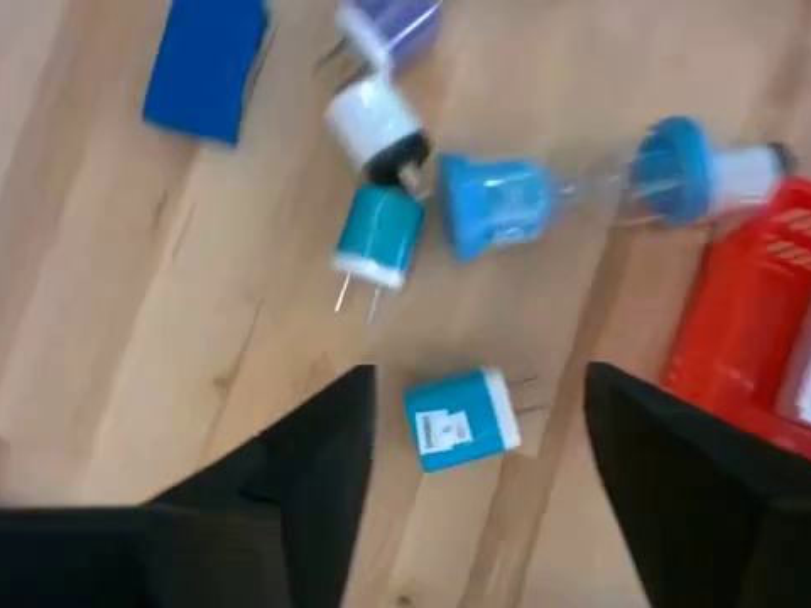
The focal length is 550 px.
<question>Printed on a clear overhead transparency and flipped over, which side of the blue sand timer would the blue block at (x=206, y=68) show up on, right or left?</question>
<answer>right</answer>
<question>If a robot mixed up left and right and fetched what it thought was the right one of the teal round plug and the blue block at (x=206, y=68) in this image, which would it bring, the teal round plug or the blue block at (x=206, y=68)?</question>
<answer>the blue block</answer>
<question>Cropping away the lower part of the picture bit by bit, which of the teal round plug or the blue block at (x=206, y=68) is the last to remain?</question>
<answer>the blue block</answer>
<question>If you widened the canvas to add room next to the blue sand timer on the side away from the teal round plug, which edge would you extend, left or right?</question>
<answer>right</answer>
